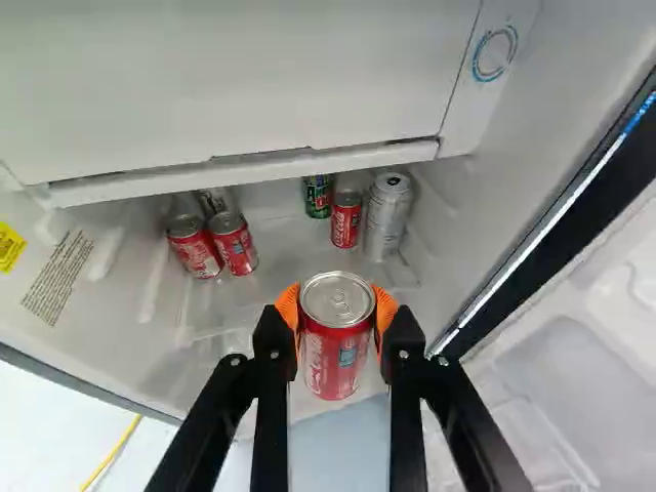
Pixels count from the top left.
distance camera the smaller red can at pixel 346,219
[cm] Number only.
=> 43.3
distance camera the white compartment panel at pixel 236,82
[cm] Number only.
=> 15.5
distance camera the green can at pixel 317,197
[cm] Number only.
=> 49.6
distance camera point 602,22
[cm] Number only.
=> 14.0
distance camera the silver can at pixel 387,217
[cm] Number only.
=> 38.1
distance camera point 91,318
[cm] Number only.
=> 21.5
